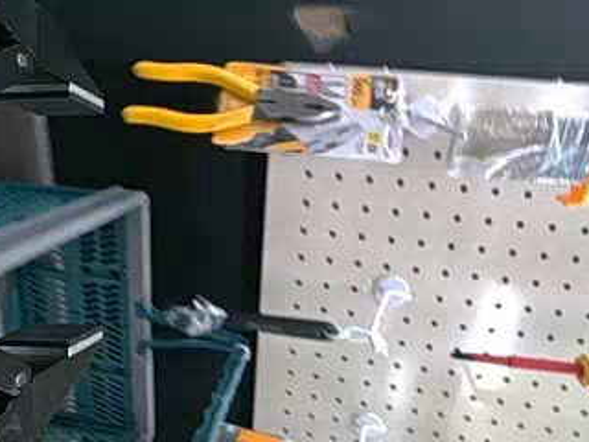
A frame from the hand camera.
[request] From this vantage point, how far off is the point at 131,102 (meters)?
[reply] About 0.428 meters
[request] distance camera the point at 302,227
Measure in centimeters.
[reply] About 40.5 centimeters
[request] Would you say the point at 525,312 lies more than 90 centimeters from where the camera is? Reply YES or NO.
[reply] NO
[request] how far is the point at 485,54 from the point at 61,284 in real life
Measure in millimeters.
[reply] About 495 millimeters
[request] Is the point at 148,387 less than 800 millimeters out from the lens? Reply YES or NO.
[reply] YES
